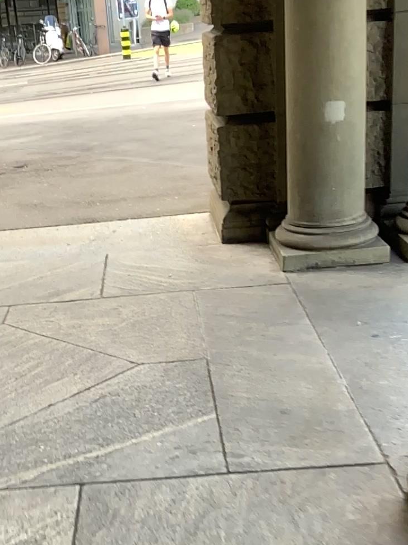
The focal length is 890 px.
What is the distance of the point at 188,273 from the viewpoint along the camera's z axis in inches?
194

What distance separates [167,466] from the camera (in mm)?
2935

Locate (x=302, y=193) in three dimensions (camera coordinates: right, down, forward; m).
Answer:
(0.55, -0.44, 5.10)

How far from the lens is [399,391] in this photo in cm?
337

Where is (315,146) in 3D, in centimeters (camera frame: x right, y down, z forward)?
(60, -67, 498)

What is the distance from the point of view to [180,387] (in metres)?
3.53

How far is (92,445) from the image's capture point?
3.10 m

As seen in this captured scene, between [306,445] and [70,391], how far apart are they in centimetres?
104

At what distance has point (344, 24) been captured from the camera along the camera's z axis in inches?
189

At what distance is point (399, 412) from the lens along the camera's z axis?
3202mm

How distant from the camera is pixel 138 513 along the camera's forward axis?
267cm

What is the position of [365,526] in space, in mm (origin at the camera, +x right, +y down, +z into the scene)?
(459, 721, 2536)

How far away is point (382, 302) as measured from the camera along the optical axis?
433 centimetres
